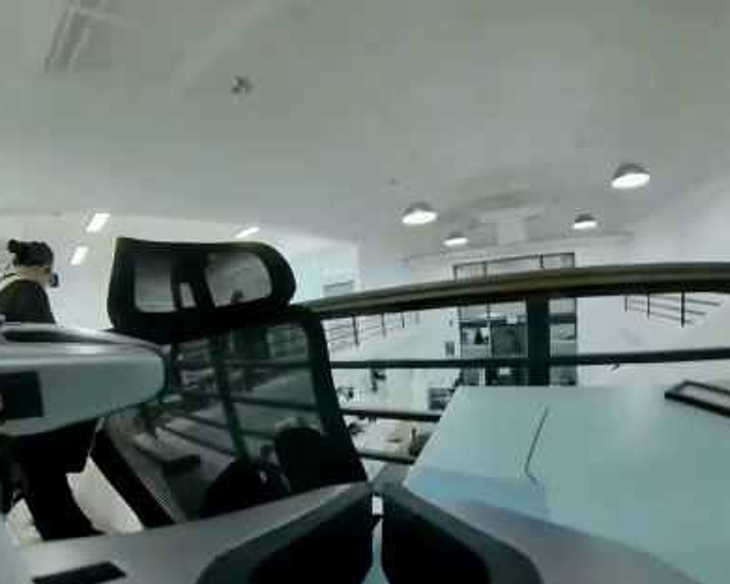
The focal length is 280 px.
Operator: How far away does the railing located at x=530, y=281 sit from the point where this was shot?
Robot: Roughly 64.1 cm.
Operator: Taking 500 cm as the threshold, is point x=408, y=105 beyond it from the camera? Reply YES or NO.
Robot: NO.
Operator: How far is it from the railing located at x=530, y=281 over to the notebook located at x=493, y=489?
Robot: Roughly 53.1 cm.
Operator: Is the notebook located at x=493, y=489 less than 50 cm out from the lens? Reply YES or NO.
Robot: YES.
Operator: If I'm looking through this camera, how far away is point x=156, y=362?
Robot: Roughly 10.7 cm.
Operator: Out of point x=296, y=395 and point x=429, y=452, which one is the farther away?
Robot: Point x=296, y=395.
